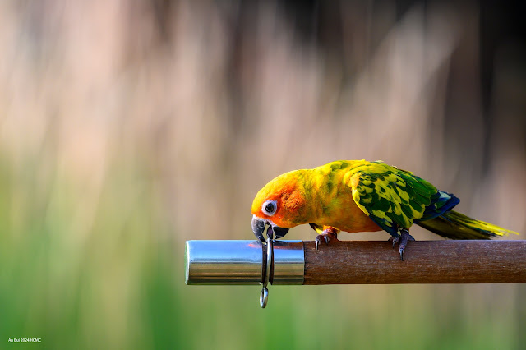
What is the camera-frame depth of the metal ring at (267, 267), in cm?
431.5
